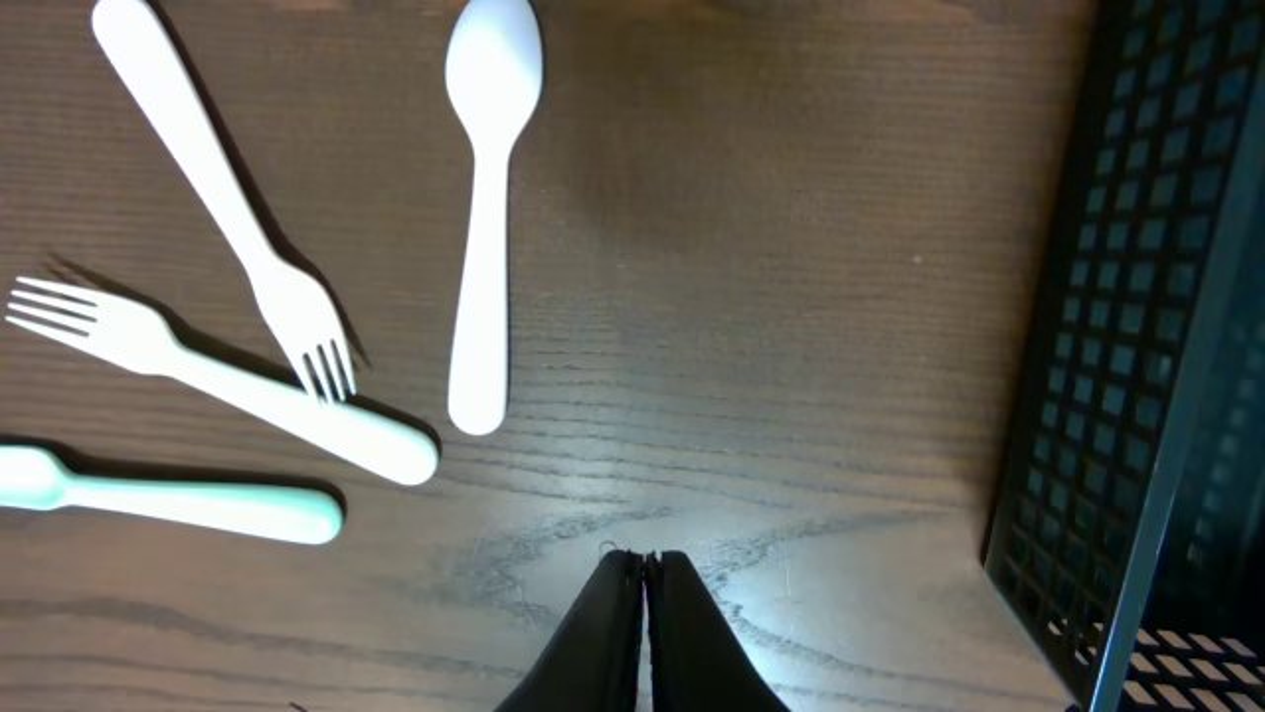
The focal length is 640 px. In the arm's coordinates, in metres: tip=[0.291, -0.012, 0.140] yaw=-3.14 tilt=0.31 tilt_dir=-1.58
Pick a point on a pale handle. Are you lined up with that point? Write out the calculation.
Pale handle: at (180, 507)
Where the gripper would land: (633, 388)
Offset right in the picture ~ -0.178 m
Offset up in the picture ~ -0.049 m
Picture right, in the arm's axes = (cos(yaw), sin(yaw)) = (cos(-3.14), sin(-3.14)) = (-1.000, -0.002)
Picture up, in the arm's axes = (-sin(yaw), cos(yaw)) = (0.002, -1.000)
Move = offset right * picture right + offset up * picture up = -0.178 * (-1.000, -0.002) + (-0.049) * (0.002, -1.000) = (0.178, 0.049) m
Target = tip + move = (0.291, -0.012) + (0.178, 0.049) = (0.469, 0.037) m
Distance to move = sqrt(0.178**2 + 0.049**2) = 0.185 m
Lined up (within 0.02 m)? 0.185 >= 0.02, so no
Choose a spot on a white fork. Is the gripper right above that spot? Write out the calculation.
White fork: at (208, 159)
Where the gripper would land: (633, 388)
Offset right in the picture ~ -0.153 m
Offset up in the picture ~ 0.083 m
Picture right, in the arm's axes = (cos(yaw), sin(yaw)) = (cos(-3.14), sin(-3.14)) = (-1.000, -0.002)
Picture up, in the arm's axes = (-sin(yaw), cos(yaw)) = (0.002, -1.000)
Move = offset right * picture right + offset up * picture up = -0.153 * (-1.000, -0.002) + 0.083 * (0.002, -1.000) = (0.153, -0.083) m
Target = tip + move = (0.291, -0.012) + (0.153, -0.083) = (0.444, -0.095) m
Distance to move = sqrt(0.153**2 + (-0.083)**2) = 0.174 m
Lined up (within 0.02 m)? 0.174 >= 0.02, so no
